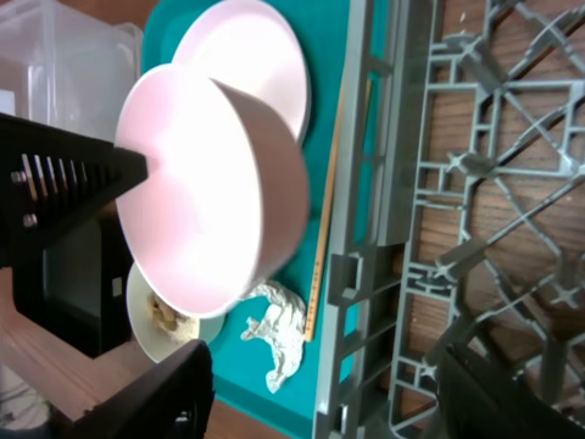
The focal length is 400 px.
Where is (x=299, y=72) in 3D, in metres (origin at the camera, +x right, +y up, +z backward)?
(0.006, 0.124, -0.334)

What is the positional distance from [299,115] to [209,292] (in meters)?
0.180

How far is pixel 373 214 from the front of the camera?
0.239 metres

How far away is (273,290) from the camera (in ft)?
1.118

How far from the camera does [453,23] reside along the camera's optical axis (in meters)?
0.259

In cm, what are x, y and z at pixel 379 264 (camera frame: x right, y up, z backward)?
(5.7, -2.9, -25.4)

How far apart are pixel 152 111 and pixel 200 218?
7.0 centimetres

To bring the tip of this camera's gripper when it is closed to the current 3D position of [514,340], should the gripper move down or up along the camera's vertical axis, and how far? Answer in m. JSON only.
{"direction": "down", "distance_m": 0.044}

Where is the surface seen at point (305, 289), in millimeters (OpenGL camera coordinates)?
(12, -62, -350)

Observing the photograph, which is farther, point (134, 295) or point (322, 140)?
point (134, 295)

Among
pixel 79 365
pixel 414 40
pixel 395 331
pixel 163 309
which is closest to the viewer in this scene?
pixel 414 40

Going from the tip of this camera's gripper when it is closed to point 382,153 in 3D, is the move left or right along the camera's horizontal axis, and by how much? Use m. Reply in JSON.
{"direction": "right", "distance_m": 0.046}

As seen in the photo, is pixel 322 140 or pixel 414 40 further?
pixel 322 140

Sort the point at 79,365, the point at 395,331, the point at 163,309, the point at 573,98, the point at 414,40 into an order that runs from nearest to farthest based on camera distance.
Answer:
the point at 573,98, the point at 414,40, the point at 395,331, the point at 163,309, the point at 79,365

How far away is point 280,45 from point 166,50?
0.573 feet

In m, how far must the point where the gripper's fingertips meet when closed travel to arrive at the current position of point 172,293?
0.152

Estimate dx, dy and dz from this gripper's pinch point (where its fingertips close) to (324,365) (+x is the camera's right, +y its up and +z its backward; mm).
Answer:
(11, -48, -129)

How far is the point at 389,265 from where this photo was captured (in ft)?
0.890

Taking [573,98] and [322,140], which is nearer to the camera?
[573,98]

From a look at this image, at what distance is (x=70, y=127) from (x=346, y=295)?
356mm

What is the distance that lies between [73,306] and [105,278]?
0.569 ft

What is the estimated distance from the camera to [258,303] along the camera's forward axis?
1.266ft

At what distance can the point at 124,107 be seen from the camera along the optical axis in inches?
8.29

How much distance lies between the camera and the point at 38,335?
72.2cm

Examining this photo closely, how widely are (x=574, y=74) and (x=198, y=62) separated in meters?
0.334

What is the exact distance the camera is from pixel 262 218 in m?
0.164

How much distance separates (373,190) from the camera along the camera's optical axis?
0.781 ft
